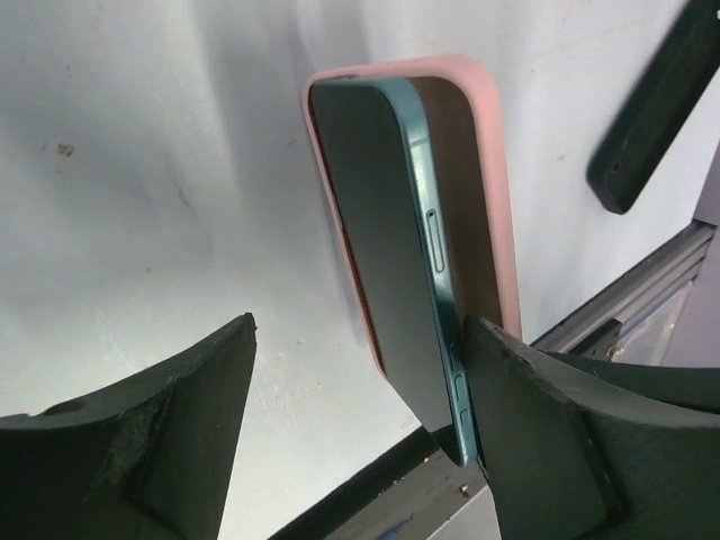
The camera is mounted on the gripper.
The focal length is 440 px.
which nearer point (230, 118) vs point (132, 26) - point (132, 26)
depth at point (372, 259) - 167 millimetres
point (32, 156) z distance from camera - 122 millimetres
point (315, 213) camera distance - 187 millimetres
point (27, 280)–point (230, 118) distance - 81 millimetres
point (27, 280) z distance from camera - 134 millimetres
